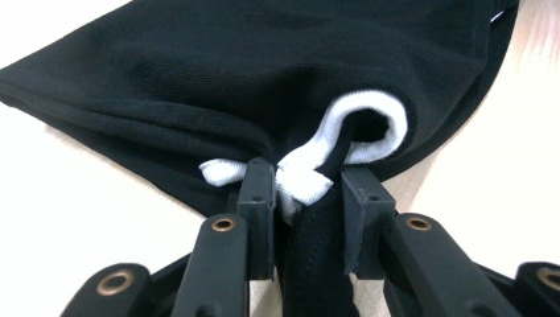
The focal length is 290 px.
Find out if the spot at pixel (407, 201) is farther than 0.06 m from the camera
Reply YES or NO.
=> YES
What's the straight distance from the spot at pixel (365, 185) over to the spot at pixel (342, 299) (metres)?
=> 0.035
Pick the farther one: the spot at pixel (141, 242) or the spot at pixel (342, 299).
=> spot at pixel (141, 242)
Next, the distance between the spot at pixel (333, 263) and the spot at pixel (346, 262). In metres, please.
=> 0.004
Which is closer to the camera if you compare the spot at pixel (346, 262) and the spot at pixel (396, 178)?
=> spot at pixel (346, 262)
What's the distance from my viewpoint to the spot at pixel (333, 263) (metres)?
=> 0.090
